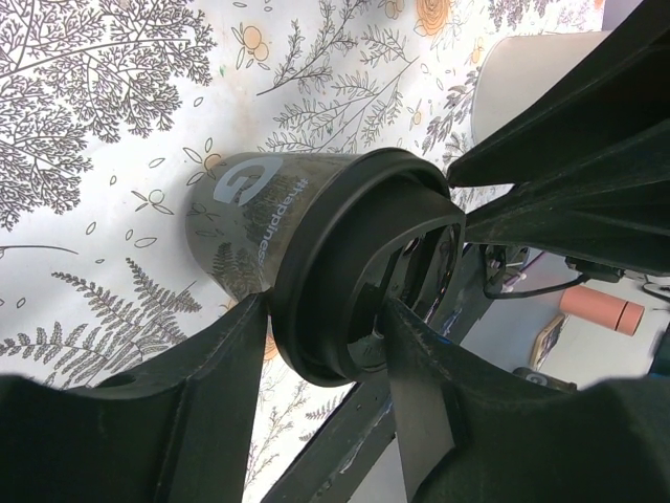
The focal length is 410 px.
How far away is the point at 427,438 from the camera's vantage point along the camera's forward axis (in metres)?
0.08

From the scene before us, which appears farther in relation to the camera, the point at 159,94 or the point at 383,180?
the point at 159,94

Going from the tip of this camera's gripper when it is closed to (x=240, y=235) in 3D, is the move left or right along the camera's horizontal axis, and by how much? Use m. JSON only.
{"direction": "left", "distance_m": 0.031}

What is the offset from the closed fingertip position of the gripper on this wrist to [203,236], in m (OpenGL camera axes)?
(-0.052, 0.026, -0.027)

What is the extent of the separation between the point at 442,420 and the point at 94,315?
0.16 metres

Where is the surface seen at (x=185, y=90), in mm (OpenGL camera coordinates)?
(-61, 71, -176)

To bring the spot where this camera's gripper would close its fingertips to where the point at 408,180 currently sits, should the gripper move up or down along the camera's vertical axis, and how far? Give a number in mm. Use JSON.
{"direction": "up", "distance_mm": 43}

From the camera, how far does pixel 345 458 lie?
0.38 metres

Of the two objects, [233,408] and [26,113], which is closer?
[233,408]

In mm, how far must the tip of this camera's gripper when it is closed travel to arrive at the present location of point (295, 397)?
171

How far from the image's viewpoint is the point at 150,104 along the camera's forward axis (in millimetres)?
168

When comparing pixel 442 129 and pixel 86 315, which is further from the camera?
pixel 442 129

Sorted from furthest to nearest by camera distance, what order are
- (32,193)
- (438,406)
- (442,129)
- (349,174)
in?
(442,129) > (32,193) > (349,174) > (438,406)

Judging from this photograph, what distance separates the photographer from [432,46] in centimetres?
28.9

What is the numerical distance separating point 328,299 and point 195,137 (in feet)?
0.37

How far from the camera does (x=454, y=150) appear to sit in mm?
354

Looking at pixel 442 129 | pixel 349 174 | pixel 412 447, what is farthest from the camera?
pixel 442 129

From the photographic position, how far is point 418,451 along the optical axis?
91 mm

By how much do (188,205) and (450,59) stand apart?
0.23m

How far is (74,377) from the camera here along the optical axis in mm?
179

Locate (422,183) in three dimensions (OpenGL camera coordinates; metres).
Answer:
(0.035, 0.026, -0.148)

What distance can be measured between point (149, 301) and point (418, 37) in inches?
9.34

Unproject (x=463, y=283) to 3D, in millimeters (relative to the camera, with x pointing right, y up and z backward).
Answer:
(151, -31, -453)

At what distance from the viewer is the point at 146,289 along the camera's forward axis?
0.625 ft

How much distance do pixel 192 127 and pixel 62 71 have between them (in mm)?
52

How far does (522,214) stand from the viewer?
0.14 m

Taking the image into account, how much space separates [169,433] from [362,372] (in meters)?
0.09
